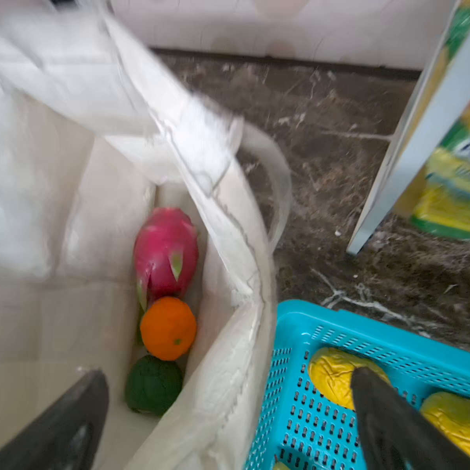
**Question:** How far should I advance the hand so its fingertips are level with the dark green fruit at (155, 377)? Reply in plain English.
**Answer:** Roughly 14.3cm.

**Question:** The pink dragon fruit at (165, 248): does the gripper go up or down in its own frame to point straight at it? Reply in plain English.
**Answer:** In the gripper's own frame, pointing straight at the pink dragon fruit at (165, 248) requires the gripper to move down.

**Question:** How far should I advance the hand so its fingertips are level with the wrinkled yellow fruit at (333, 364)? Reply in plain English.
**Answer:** Roughly 12.5cm.

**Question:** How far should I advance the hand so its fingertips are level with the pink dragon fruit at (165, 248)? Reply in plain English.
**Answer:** Roughly 21.7cm.

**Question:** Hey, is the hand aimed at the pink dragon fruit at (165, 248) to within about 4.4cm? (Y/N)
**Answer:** N

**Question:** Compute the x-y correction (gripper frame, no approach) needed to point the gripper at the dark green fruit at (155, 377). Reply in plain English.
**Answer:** The in-plane displacement from the gripper axis to the dark green fruit at (155, 377) amounts to 8.5cm to the left and 19.4cm down.

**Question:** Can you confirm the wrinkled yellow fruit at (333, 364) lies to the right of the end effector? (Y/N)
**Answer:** Y

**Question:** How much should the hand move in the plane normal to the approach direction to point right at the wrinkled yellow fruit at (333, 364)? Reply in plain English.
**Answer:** In the end effector's frame, pointing the fingers straight at the wrinkled yellow fruit at (333, 364) calls for a shift of 11.1cm to the right and 15.2cm down.

